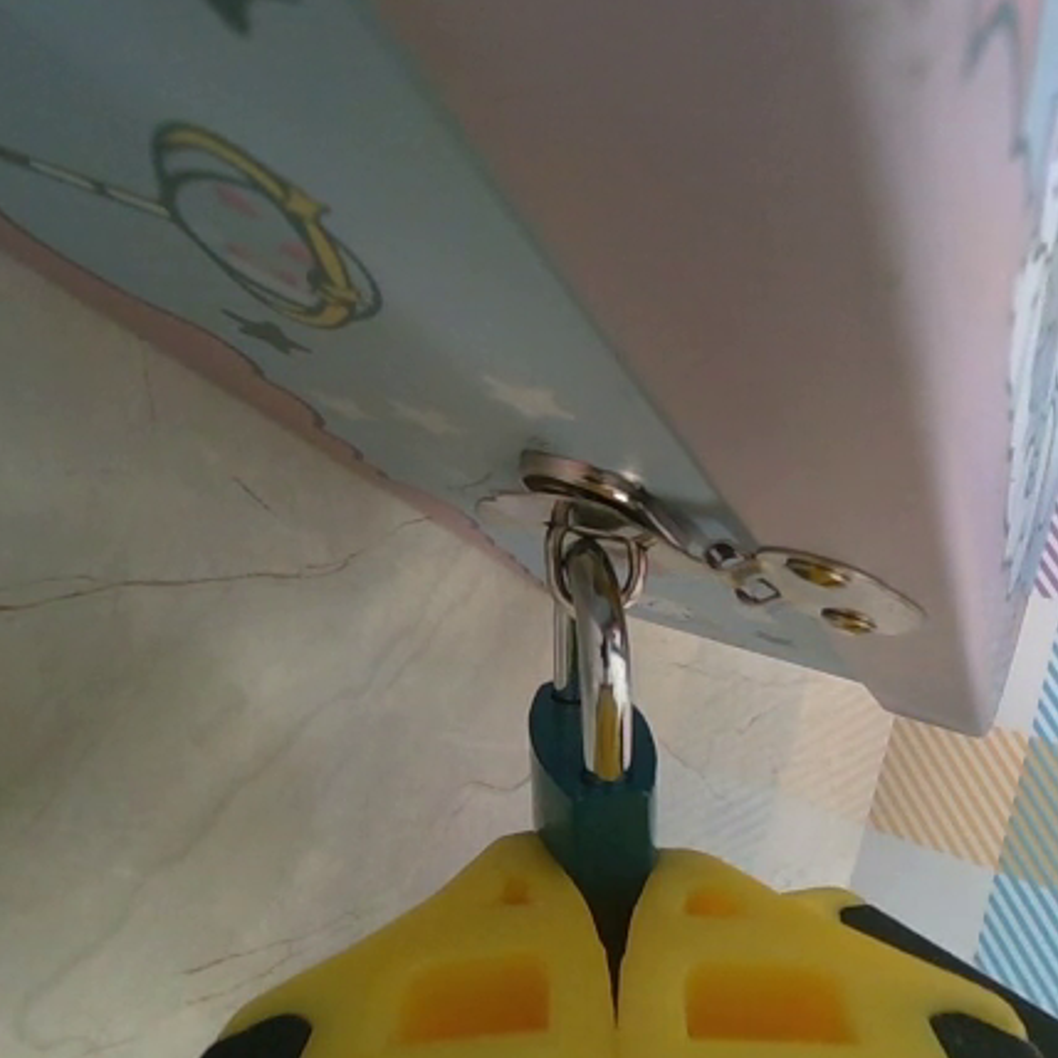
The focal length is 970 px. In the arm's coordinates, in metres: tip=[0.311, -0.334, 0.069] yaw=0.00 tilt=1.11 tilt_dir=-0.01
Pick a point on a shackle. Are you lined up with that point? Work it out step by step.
Shackle: at (587, 599)
Spot straight below the gripper: (234, 765)
Error right in the image ≈ 0.004 m
Error up in the image ≈ 0.031 m
Image right, in the arm's axes = (cos(yaw), sin(yaw)) = (cos(0.00), sin(0.00)) = (1.000, 0.000)
Image up, in the arm's axes = (-sin(yaw), cos(yaw)) = (0.000, 1.000)
Move = error right * image right + error up * image up = 0.004 * (1.000, 0.000) + 0.031 * (0.000, 1.000) = (0.004, 0.031) m
Target = tip + move = (0.311, -0.334) + (0.004, 0.031) = (0.315, -0.303) m
Distance to move = sqrt(0.004^2 + 0.031^2) = 0.031 m
Lined up (within 0.02 m)? 0.031 >= 0.02, so no
